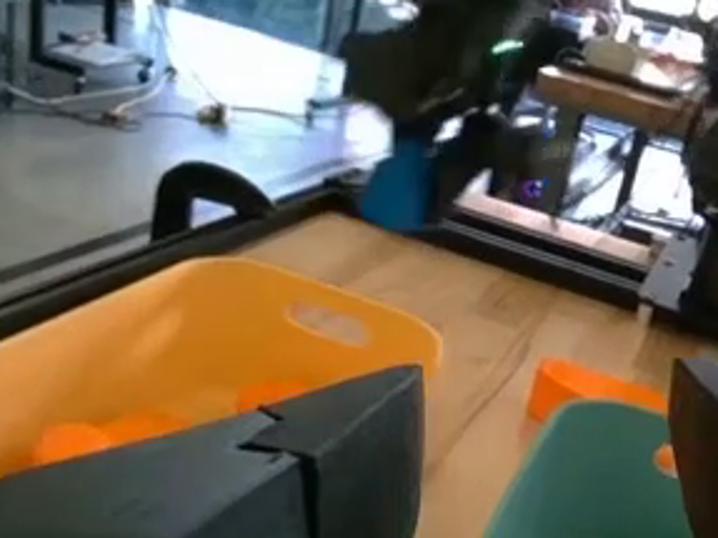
the point at (x=81, y=206) vs the point at (x=704, y=133) farther:
The point at (x=81, y=206)
the point at (x=23, y=91) z-depth:
380 centimeters
the point at (x=88, y=16) observed depth:
427 centimeters
camera proximity the point at (x=631, y=106) vs the point at (x=248, y=171):
The point at (x=631, y=106)
direct distance the point at (x=704, y=133)–the point at (x=631, y=106):
141 centimeters
